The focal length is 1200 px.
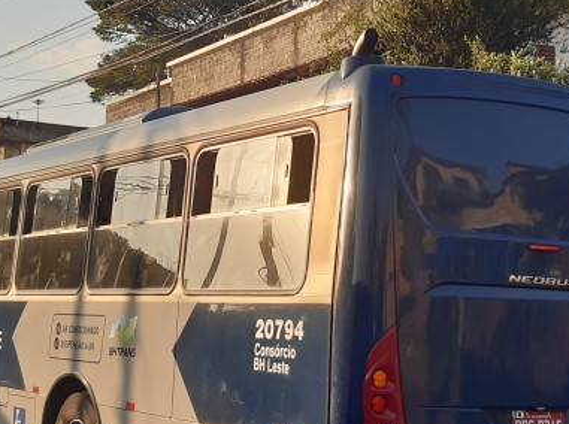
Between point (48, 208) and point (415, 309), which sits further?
point (48, 208)

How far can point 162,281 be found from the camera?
8.25m

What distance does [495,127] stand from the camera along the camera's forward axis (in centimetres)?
709

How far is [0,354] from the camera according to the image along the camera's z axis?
10.6m

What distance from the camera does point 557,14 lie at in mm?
20888

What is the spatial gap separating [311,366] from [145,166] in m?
2.67

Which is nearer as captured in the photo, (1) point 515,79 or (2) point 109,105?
(1) point 515,79

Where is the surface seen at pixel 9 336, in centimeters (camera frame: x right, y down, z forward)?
(-240, 109, 1046)

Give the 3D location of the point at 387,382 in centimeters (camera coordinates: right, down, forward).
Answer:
(55, 92, 647)

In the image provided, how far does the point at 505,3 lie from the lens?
19.9 m

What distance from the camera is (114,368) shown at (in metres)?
8.68

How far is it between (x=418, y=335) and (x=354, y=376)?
0.45 meters

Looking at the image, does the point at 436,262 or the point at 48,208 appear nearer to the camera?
the point at 436,262

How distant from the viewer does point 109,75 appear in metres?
52.5

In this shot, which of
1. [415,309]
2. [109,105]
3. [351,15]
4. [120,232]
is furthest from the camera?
[109,105]

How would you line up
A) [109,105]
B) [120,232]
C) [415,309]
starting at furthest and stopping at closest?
1. [109,105]
2. [120,232]
3. [415,309]

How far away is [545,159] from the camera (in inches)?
284

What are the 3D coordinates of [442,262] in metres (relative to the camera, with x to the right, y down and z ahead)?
(0.88, 0.28, 6.69)

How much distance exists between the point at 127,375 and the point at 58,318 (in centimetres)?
134

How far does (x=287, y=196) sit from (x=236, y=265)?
63 centimetres

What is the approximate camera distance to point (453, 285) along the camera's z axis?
671 cm

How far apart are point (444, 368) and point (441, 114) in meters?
1.46

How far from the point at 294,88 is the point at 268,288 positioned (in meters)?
1.24
